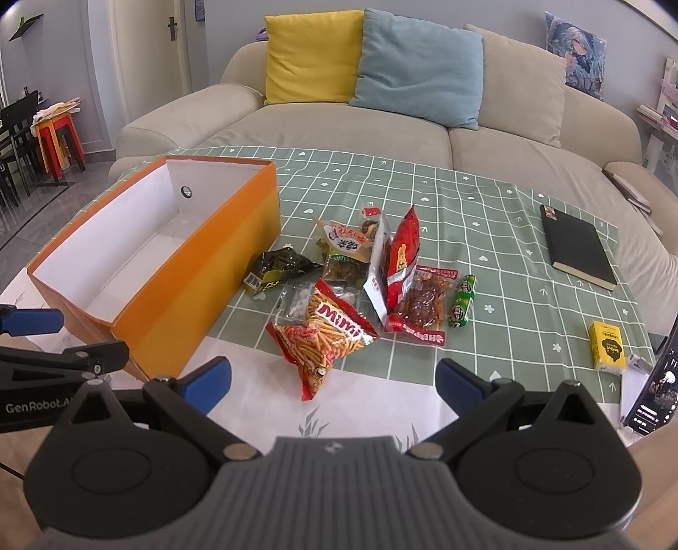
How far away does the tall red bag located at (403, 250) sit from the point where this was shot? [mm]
Maybe 342 millimeters.
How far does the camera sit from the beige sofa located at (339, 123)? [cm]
Its depth is about 83.9 centimeters.
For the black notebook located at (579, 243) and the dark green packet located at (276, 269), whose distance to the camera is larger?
It would be the black notebook.
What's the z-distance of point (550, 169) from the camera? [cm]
Roughly 69.8 centimeters.
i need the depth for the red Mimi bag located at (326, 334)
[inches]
11.2 inches.
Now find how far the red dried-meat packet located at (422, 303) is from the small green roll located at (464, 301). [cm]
5.3 centimeters
